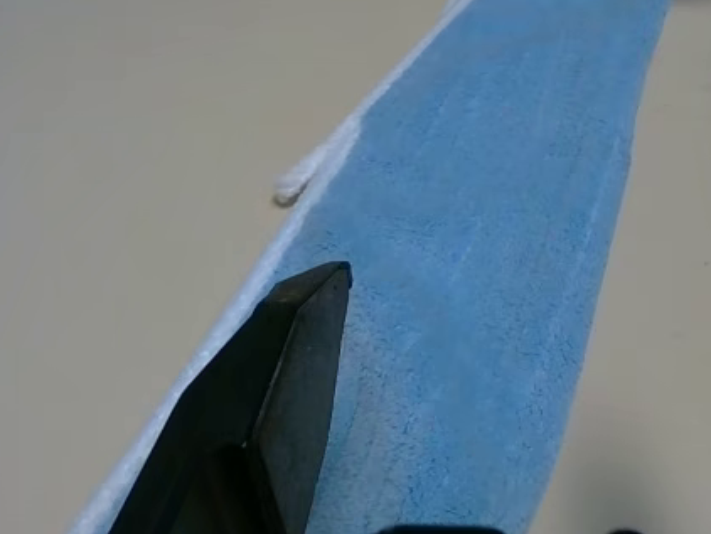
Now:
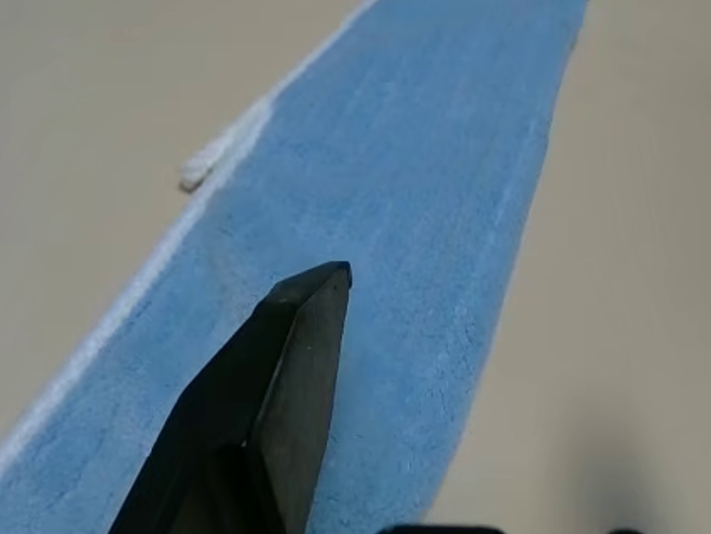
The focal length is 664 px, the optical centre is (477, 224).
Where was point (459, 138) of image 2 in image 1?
[543, 156]
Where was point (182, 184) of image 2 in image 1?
[277, 199]
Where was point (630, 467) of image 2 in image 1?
out of view
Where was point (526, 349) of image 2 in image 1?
[619, 368]
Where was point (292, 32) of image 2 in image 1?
[374, 49]
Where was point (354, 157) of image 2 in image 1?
[443, 174]
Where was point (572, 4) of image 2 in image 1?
[648, 19]
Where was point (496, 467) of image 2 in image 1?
[595, 484]
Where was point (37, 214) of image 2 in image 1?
[146, 227]
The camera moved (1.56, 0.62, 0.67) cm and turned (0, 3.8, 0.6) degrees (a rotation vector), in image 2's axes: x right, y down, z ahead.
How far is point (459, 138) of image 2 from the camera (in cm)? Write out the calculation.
In image 1: (543, 156)
Lens distortion: small
Without the rotation = (543, 156) rotated by (0, -3.8, -0.6) degrees = (498, 156)
Parallax in x = 498 − 459 = 39 px
Pixels from centre = 498 − 477 = 21 px
Depth = (focal length × move right − pixels from centre × move ahead) / parallax = (664 × 1.56 − 21 × 0.67) / 39 = (1035.84 − 14.07) / 39 = 1021.77 / 39 = 26.2 cm
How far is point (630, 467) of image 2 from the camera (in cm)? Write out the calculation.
In image 1: out of view, so can't triangulate
Depth by eye ≈ 17.1 cm
